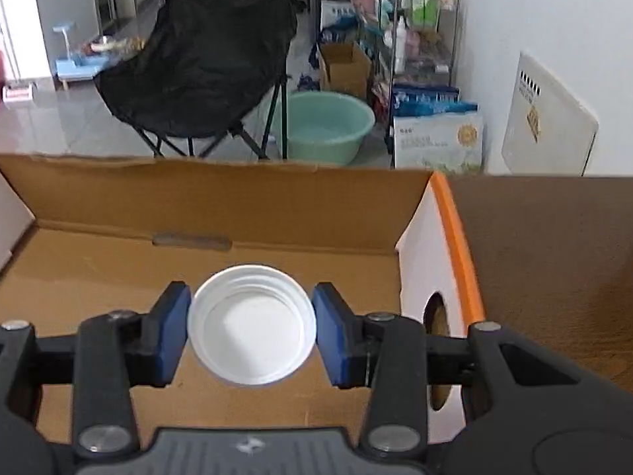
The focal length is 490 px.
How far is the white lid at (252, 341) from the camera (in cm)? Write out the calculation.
Real size ≈ 3.5 cm
Opposite edges: (252, 264), (252, 386)
Size in the image = 386 − 264 = 122 px
Depth = focal length × real size / size in the image = 490 × 3.5 / 122 = 14.1 cm
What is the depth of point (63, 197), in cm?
34.7
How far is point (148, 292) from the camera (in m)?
0.31
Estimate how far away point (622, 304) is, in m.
0.26
